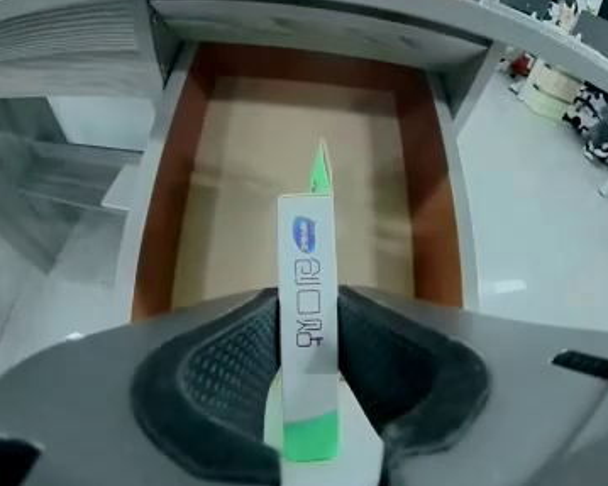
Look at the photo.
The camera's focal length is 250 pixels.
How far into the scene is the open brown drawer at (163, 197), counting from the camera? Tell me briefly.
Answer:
Its depth is about 141 mm.
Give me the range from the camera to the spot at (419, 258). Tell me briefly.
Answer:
Somewhere near 183 mm.
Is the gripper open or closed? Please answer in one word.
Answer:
Closed
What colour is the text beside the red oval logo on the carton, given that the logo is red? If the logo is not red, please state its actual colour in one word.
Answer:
Blue
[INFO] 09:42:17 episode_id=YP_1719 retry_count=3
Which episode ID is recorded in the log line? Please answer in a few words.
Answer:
YP_1719
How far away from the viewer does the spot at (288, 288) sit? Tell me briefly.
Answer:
That's 113 mm.
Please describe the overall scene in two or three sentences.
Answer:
The view looks down past a pair of dark, textured gripper fingers with a slim, mostly white carton between them. Beyond it lies an open drawer with reddish-brown inner sides and a beige base, set in grey wood-grain furniture. A pale floor is visible on either side, with some assorted items at the upper right.
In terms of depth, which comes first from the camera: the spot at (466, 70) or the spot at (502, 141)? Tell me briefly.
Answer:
The spot at (466, 70) is nearer.
